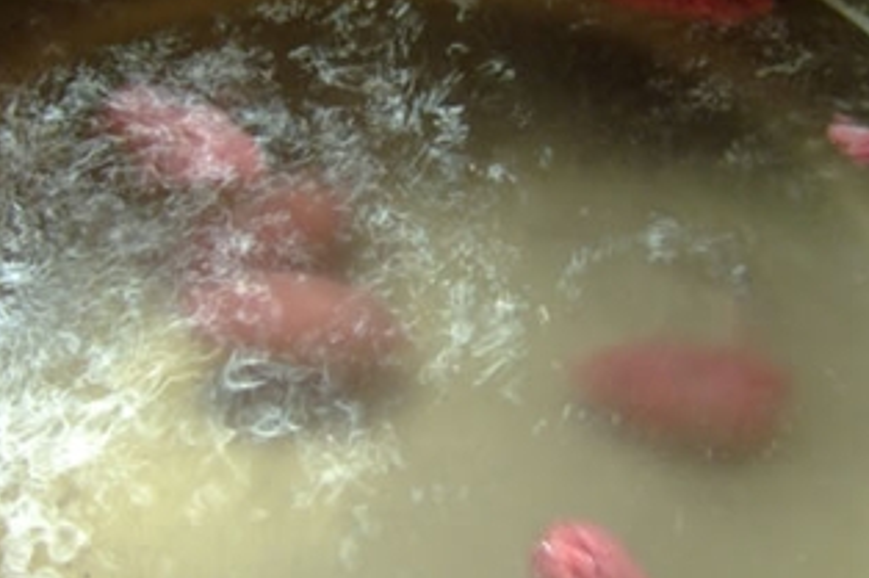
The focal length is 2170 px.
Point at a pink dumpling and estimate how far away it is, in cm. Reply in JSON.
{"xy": [297, 319], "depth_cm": 41.0}
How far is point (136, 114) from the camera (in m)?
0.443
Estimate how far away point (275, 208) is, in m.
0.428
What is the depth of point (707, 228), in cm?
43.1
